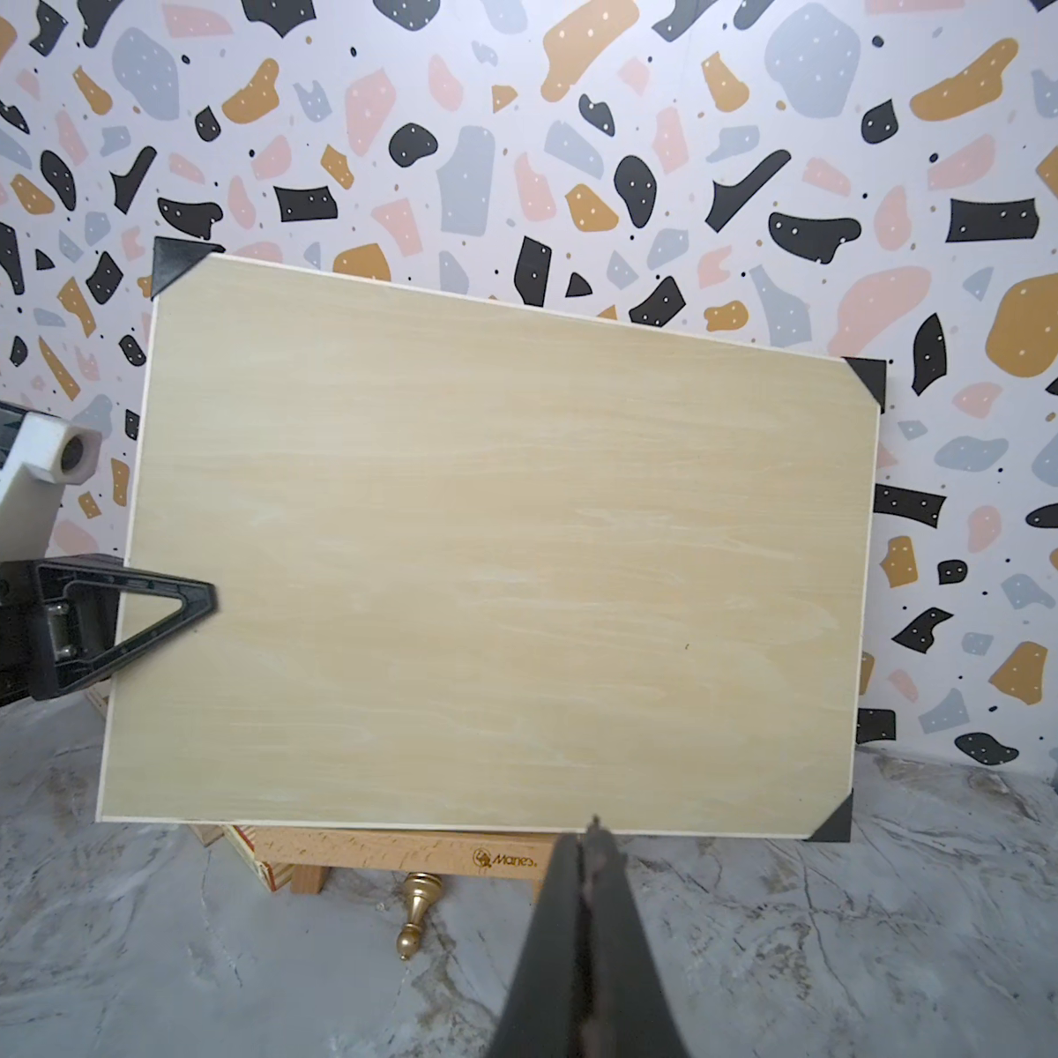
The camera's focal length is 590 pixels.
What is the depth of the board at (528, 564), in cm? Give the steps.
Physical span ≈ 42.3 cm
Edges: (130, 534), (863, 590)
Apparent span = sqrt((863 - 130)^2 + (590 - 534)^2) = 735 px
Distance from the camera = focal length * physical span / apparent span = 590 * 42.3 / 735 = 34.0 cm
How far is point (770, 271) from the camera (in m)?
0.419
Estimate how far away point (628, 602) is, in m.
0.353
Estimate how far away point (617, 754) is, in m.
0.349
